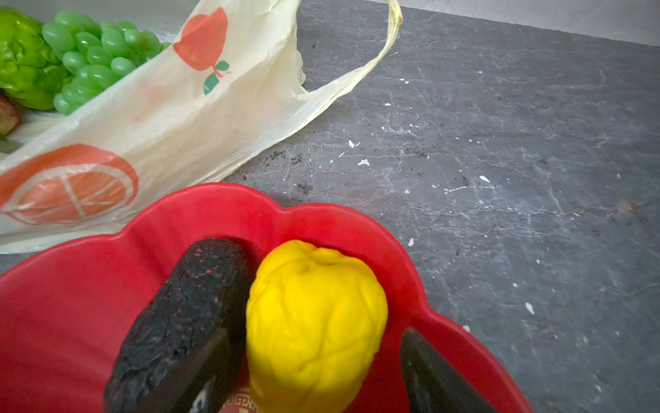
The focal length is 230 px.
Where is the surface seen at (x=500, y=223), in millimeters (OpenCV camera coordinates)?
(154, 13, 192)

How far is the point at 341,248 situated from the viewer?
136 millimetres

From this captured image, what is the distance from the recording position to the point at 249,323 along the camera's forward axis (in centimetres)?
9.5

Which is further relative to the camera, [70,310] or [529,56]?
[529,56]

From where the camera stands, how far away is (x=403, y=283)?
118 millimetres

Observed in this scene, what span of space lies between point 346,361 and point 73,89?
10.73 inches

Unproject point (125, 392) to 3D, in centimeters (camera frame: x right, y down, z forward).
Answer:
(-6.9, 6.3, 8.4)

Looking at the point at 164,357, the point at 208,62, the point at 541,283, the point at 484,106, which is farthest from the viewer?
the point at 484,106

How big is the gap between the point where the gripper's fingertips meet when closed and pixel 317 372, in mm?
13

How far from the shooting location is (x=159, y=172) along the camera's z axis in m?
0.14

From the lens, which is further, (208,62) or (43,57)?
(43,57)

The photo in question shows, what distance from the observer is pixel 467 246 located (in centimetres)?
18.1

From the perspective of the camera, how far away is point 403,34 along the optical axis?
1.146ft

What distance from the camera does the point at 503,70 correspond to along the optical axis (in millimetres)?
310

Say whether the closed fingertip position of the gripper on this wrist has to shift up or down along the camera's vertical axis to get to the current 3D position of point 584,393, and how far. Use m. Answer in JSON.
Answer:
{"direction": "down", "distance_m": 0.052}

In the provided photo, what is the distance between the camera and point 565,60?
1.075 feet

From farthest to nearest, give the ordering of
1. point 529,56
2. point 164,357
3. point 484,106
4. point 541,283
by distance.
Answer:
point 529,56
point 484,106
point 541,283
point 164,357

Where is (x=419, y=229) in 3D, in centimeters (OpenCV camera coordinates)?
(8.4, 1.7, 18.7)

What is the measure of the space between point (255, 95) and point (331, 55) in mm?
196

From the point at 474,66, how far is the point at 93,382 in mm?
464

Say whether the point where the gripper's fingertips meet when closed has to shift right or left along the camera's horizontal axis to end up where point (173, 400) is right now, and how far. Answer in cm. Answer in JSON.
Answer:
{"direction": "left", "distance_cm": 3.6}

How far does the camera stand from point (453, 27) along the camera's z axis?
0.37m

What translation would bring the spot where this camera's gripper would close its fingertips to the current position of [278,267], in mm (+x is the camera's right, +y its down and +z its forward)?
(-15, -26, 5)

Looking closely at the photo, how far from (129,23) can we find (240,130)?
0.624ft

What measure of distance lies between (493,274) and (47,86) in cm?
41.2

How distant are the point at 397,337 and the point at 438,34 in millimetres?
415

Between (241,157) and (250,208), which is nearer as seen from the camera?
(250,208)
